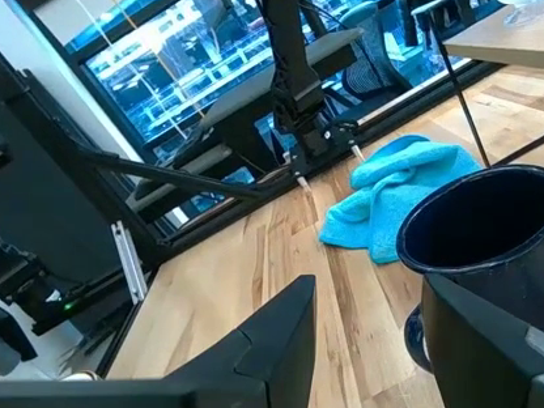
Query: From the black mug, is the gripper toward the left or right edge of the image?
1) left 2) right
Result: 1
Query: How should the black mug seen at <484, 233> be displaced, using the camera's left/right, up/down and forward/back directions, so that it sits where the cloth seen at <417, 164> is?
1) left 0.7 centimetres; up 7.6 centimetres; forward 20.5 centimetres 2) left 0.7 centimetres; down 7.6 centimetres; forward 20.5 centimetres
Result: 1
